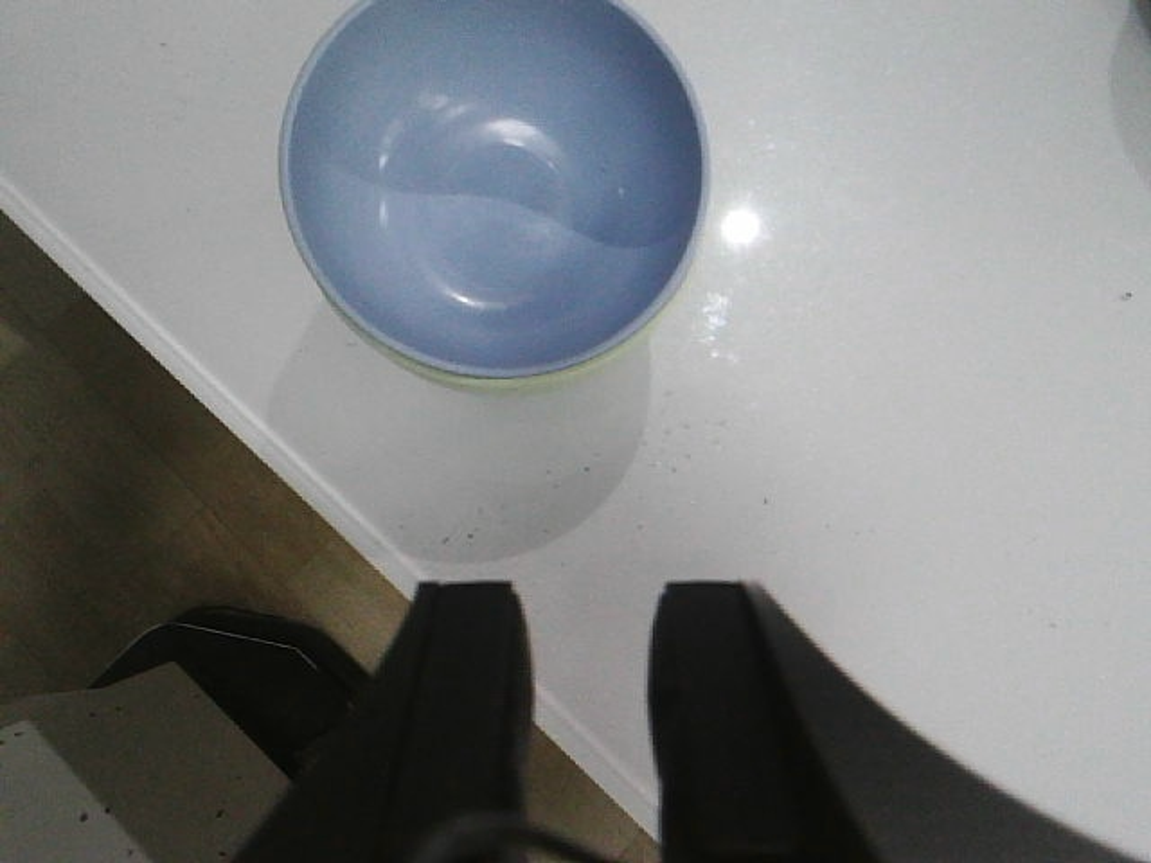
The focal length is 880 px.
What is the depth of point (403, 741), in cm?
8.5
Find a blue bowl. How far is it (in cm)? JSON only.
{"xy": [493, 157], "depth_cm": 33.8}
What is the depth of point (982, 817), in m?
0.07
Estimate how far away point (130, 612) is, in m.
0.98
